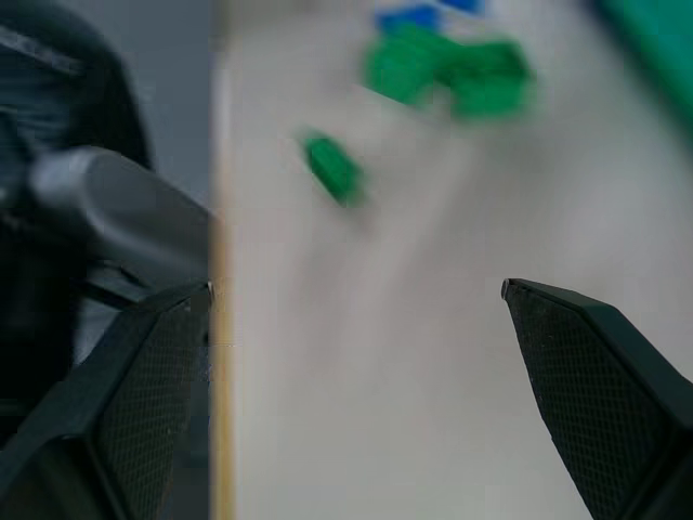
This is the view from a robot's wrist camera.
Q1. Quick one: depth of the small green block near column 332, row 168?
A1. Roughly 18.3 centimetres

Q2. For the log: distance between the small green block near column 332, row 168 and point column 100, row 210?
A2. Roughly 27.0 centimetres

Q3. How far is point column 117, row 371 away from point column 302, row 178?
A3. Roughly 13.8 centimetres

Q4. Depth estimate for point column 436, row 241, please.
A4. Roughly 17.0 centimetres

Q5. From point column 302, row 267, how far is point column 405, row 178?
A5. Roughly 5.9 centimetres

